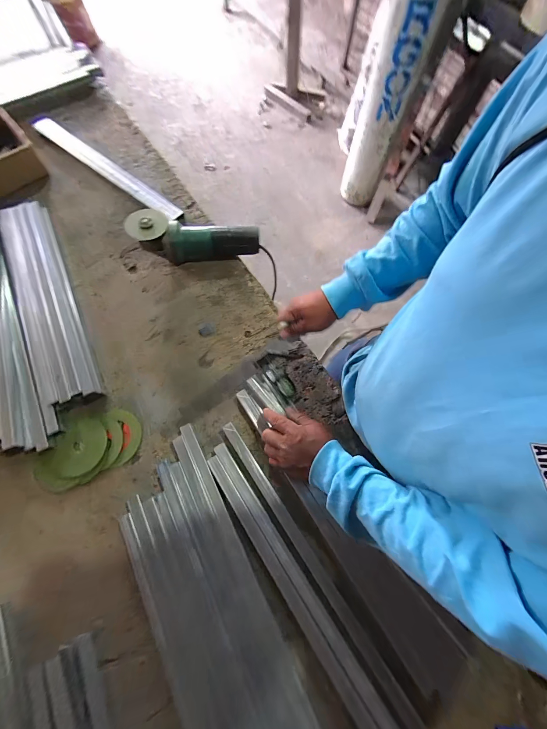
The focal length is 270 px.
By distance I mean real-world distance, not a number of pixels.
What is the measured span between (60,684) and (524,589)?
1.877 ft

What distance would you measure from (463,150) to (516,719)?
738 mm

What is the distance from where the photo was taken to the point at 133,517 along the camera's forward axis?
1.482 feet

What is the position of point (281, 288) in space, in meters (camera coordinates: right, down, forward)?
(0.041, -0.409, 1.469)

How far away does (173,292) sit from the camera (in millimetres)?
605

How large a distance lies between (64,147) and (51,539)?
95.0cm

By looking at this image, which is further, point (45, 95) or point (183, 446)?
point (45, 95)

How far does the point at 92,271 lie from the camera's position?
2.057 feet

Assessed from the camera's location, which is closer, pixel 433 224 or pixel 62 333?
pixel 433 224

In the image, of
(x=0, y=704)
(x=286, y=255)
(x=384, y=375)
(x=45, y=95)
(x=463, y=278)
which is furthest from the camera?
(x=286, y=255)

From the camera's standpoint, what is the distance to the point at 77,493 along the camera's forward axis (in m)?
0.478

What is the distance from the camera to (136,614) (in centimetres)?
42.0

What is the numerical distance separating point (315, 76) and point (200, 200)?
4.273 feet

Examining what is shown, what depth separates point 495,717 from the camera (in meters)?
0.379

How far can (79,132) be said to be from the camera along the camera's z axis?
30.31 inches

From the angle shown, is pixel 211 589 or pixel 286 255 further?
pixel 286 255

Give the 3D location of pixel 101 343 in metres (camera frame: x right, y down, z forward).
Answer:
(-0.354, -0.044, 0.567)

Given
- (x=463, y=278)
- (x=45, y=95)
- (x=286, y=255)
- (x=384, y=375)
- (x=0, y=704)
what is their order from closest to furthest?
1. (x=463, y=278)
2. (x=384, y=375)
3. (x=0, y=704)
4. (x=45, y=95)
5. (x=286, y=255)

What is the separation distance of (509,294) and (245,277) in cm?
52.1

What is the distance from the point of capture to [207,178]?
169.1 centimetres

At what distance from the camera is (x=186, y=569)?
423mm

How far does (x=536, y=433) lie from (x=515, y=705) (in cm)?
50.5

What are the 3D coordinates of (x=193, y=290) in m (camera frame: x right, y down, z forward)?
(-0.178, -0.165, 0.611)
